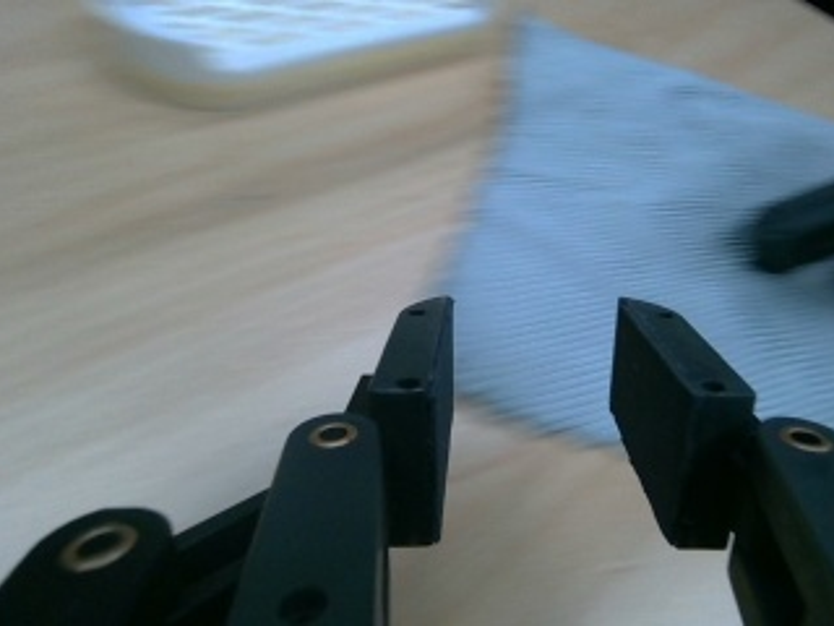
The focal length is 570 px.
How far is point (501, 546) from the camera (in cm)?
13.7
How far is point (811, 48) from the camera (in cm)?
38.2
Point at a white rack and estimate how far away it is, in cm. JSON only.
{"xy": [280, 40], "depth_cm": 21.0}
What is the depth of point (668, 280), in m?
0.204
